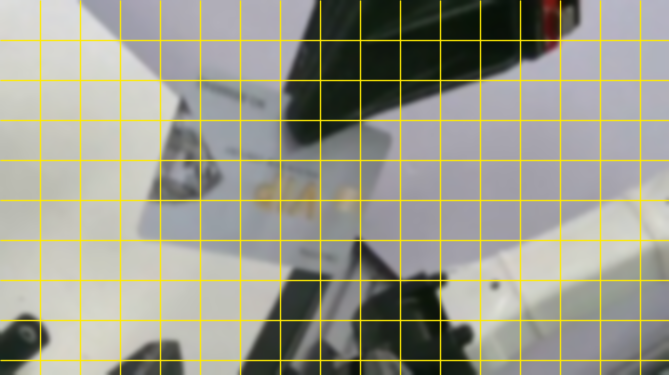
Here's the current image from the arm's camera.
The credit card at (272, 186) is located 108 millimetres from the end effector's fingertips.
